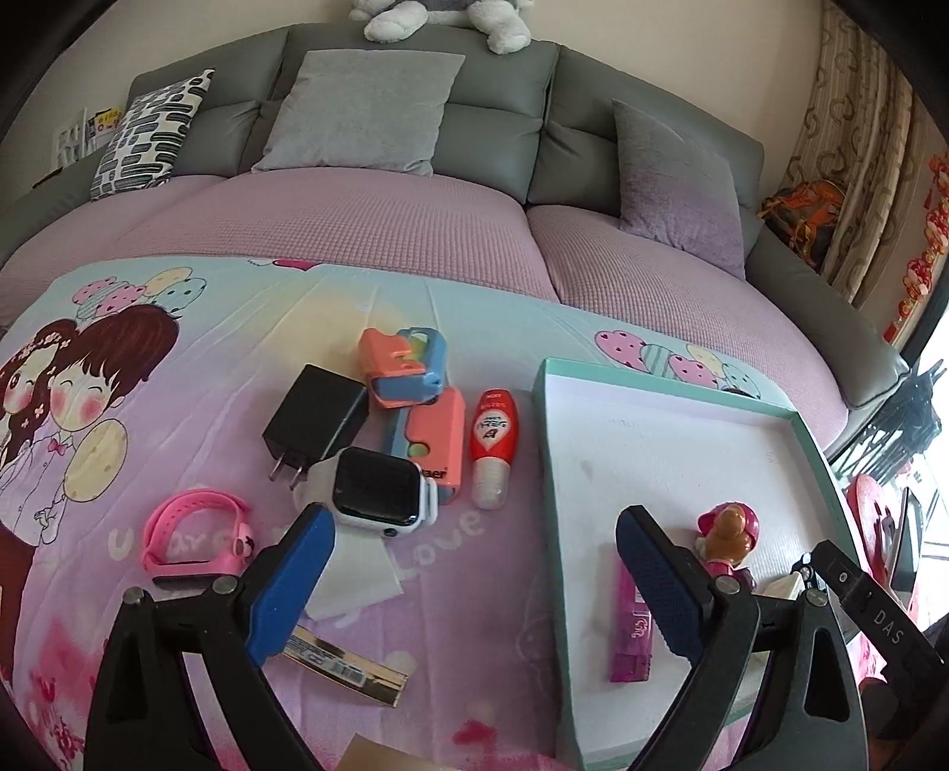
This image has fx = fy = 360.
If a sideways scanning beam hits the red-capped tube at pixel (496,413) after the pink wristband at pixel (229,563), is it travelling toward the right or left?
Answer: right
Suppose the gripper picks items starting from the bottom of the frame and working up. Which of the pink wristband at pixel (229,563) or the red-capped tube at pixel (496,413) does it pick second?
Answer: the red-capped tube
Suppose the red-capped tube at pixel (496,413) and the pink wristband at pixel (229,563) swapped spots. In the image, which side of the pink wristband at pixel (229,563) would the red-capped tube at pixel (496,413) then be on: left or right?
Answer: left
